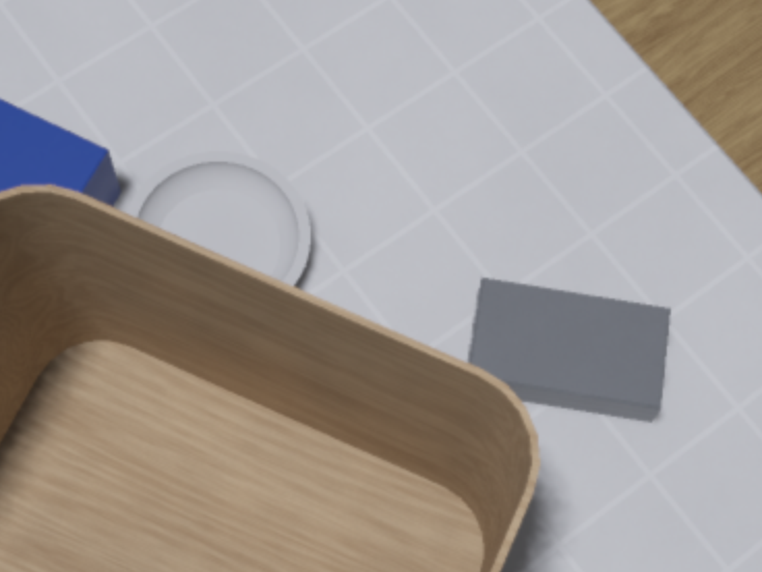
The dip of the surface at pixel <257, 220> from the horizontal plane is 1 deg.
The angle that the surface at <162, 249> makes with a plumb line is 0 deg.
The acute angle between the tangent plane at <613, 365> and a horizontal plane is 0 deg.
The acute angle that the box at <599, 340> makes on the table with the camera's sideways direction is 9 deg.
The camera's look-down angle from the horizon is 68 deg.
